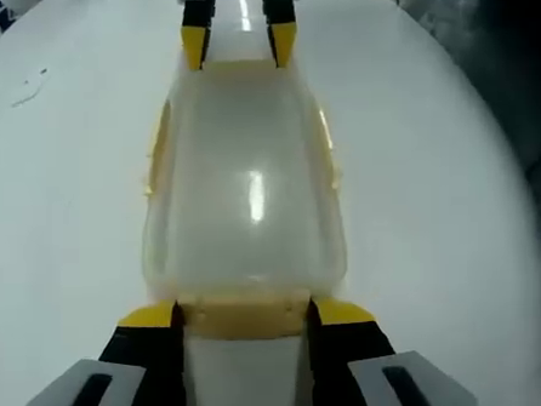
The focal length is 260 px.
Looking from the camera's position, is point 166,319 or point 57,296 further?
point 57,296

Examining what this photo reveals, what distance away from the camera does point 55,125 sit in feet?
0.57

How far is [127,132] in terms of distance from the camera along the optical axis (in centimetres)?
17.3

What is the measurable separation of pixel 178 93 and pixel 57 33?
0.40m

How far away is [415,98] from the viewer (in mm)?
213

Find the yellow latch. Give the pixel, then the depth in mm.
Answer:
(244,315), 111 mm

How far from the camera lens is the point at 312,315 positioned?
102mm

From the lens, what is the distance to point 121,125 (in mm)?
175

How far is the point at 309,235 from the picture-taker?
148 millimetres

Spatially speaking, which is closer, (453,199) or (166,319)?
(166,319)

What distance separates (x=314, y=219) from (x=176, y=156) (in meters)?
0.10

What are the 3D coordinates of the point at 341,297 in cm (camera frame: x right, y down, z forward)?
(4.0, 5.3, 13.4)

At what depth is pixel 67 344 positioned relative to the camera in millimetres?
104

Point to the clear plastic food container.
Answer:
(244,194)

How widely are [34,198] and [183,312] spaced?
0.530 feet

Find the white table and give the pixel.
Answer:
(7, 206)

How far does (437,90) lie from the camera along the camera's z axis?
0.23 metres

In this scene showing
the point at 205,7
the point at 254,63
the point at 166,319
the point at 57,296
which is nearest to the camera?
the point at 166,319

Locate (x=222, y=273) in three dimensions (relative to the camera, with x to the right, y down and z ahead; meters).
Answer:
(-0.025, 0.038, 0.134)

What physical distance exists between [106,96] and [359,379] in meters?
0.27
